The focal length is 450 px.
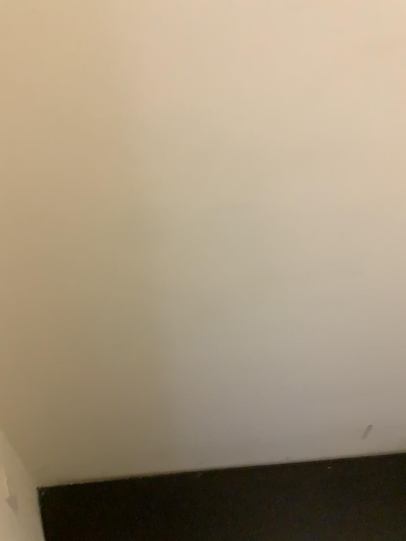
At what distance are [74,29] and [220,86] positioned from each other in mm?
236

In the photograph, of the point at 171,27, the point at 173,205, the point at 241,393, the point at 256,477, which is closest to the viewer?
the point at 171,27

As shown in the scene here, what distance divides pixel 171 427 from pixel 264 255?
2.20 ft

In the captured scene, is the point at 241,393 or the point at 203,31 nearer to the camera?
the point at 203,31

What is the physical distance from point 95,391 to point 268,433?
563 mm

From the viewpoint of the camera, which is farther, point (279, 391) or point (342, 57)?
point (279, 391)

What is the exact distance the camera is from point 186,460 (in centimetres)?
147

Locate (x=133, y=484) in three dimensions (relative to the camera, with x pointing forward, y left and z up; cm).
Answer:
(148, 23, -72)

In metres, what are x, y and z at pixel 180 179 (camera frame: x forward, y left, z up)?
(0.83, 0.04, 0.16)

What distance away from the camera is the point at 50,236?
89 cm

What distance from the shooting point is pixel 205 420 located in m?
1.33

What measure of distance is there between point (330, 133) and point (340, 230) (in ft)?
0.72

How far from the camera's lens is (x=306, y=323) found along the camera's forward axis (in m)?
1.10

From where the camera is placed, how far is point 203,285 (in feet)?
3.27

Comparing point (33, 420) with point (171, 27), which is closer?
point (171, 27)

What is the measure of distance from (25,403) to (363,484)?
108 centimetres

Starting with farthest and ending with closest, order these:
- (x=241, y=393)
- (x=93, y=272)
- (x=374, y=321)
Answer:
(x=241, y=393) > (x=374, y=321) > (x=93, y=272)

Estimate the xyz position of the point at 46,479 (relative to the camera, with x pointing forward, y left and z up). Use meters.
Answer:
(1.48, 0.51, -0.71)

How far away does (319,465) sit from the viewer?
1.50 m

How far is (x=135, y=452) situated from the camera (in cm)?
142

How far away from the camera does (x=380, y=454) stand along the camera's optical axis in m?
1.51

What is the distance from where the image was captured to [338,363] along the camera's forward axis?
121 centimetres

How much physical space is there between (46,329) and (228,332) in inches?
17.0
